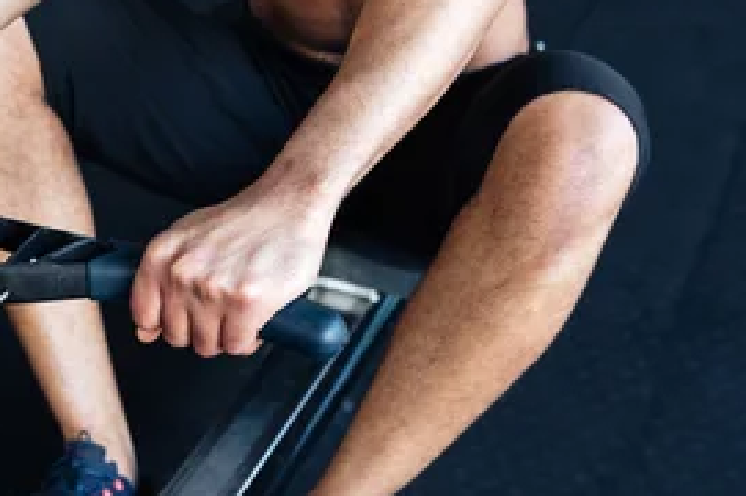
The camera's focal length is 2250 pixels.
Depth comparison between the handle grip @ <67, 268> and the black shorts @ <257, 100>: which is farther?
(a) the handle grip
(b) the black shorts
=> (b)
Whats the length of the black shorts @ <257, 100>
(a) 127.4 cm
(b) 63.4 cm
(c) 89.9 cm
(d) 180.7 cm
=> (b)
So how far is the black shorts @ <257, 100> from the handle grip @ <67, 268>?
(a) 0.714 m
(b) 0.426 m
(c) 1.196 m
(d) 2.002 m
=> (a)
